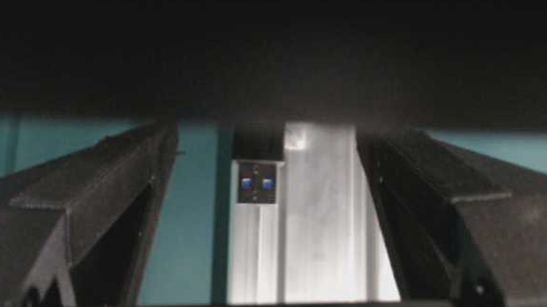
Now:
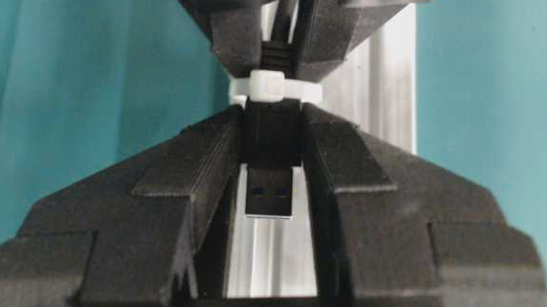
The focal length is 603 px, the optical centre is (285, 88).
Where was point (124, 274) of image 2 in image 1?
on the gripper
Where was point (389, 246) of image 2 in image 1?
on the gripper
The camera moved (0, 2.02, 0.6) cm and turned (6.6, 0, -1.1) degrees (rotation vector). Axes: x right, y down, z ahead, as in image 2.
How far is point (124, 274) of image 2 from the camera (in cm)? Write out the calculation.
In image 1: it moves with the camera, so can't triangulate
Depth ≈ 7.0 cm
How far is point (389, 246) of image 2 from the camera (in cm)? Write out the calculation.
In image 1: it moves with the camera, so can't triangulate
Depth ≈ 7.5 cm
